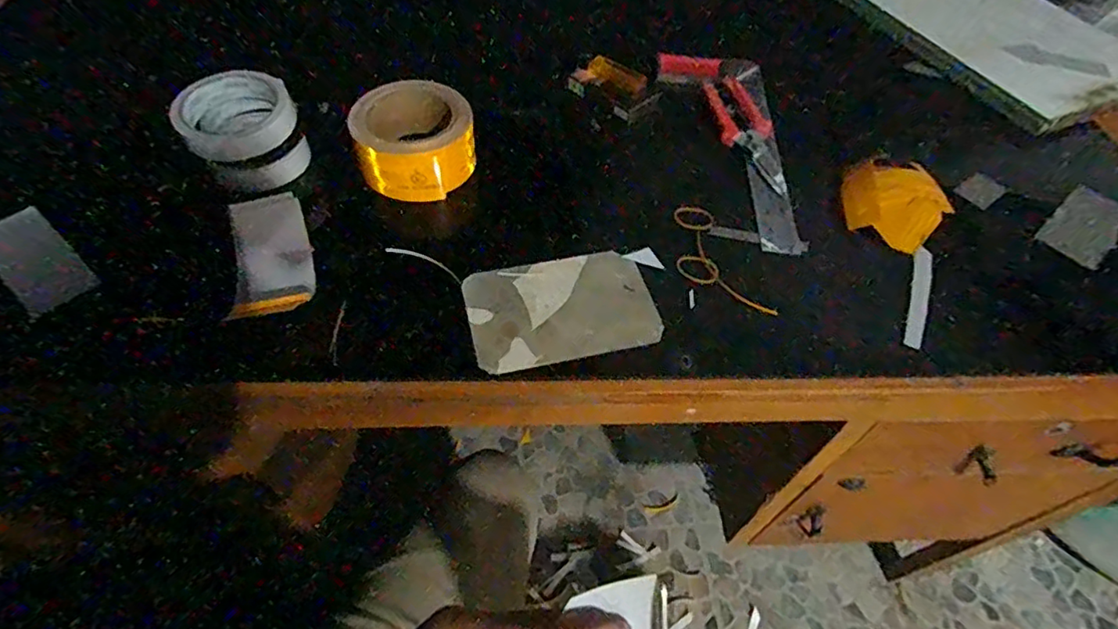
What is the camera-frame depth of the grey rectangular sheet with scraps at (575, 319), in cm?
47.0
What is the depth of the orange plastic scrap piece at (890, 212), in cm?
54.6
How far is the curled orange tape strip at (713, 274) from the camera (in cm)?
50.4
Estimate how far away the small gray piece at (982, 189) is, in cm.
59.4
